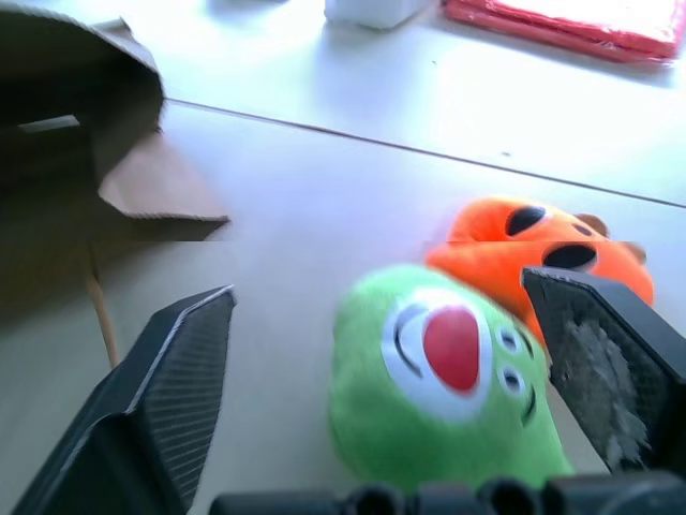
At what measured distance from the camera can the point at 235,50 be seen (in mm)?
331

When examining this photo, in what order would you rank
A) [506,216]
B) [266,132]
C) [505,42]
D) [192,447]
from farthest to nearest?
[505,42], [266,132], [506,216], [192,447]

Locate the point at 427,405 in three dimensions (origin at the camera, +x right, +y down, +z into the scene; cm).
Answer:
(2.4, 4.1, 11.6)

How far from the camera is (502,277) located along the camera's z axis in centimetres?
16.1

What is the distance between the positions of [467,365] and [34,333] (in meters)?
0.17

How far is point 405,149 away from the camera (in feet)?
0.87

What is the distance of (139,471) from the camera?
6.3 centimetres

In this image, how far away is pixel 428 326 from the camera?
132 millimetres

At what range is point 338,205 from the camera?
0.745ft

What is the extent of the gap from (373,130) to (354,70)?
80mm

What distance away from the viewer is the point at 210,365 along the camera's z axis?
0.09 meters

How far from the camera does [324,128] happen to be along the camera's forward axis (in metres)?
0.27

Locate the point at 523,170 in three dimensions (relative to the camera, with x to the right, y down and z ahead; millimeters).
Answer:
(114, -53, 258)

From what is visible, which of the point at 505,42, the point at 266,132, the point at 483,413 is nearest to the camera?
the point at 483,413

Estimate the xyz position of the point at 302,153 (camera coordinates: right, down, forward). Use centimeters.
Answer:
(-2.1, -6.2, 25.3)

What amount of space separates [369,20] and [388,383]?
0.35 m

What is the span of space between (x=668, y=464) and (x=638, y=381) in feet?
0.04

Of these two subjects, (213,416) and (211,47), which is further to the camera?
(211,47)

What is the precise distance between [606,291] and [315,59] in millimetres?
308

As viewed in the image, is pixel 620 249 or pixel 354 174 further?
pixel 354 174

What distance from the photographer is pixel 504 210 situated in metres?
0.19

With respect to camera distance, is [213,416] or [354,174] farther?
[354,174]

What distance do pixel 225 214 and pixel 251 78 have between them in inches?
5.52
